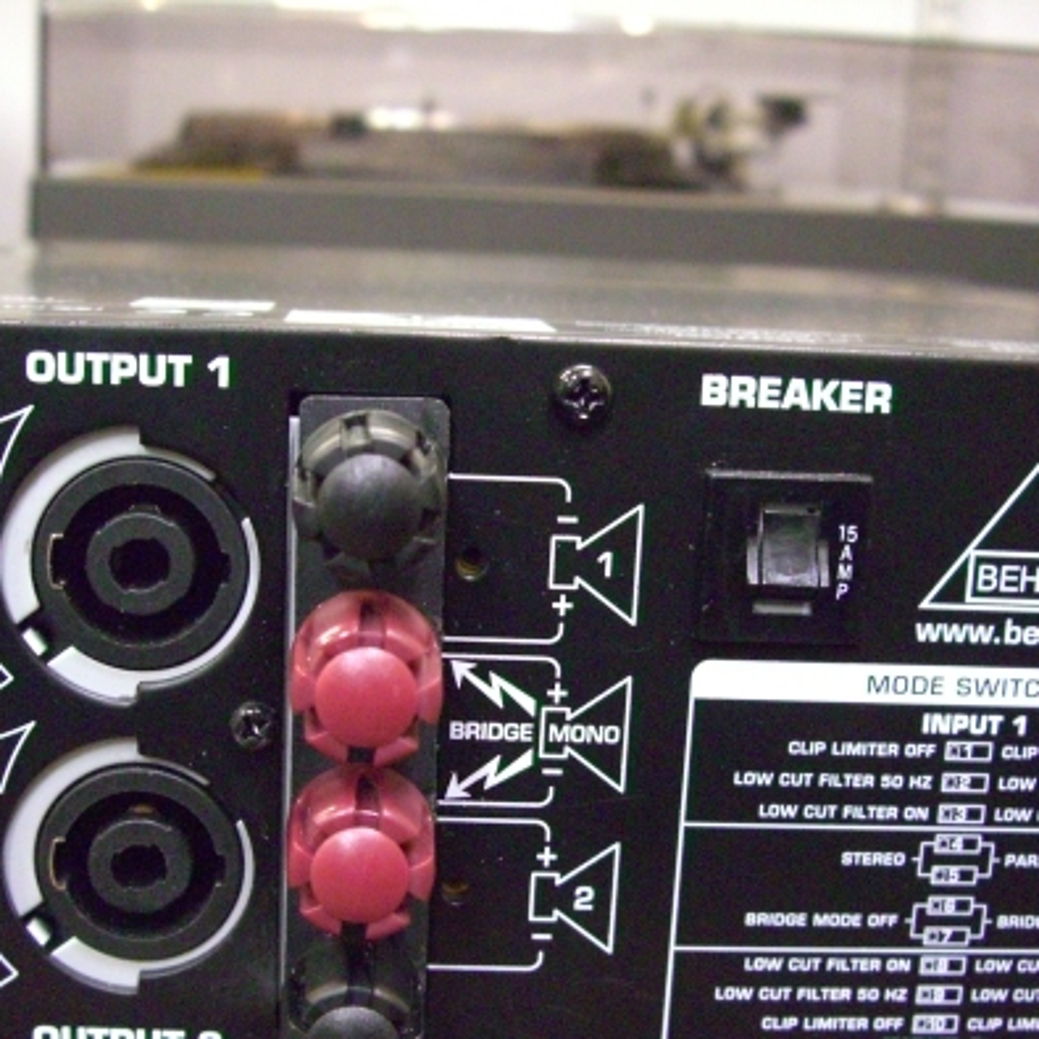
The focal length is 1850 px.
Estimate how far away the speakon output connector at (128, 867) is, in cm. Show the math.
Edge pixels: (38, 777), (209, 955)
Real span ~ 3.0 cm
Span in the image = sqrt((209 - 38)**2 + (955 - 777)**2) = 247 px
Distance = focal length * real span / span in the image = 1850 * 3.0 / 247 = 22.5 cm
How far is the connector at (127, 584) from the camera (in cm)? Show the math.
Edge pixels: (124, 429), (124, 705)
Real span ~ 3.2 cm
Span in the image = 705 - 429 = 276 px
Distance = focal length * real span / span in the image = 1850 * 3.2 / 276 = 21.4 cm
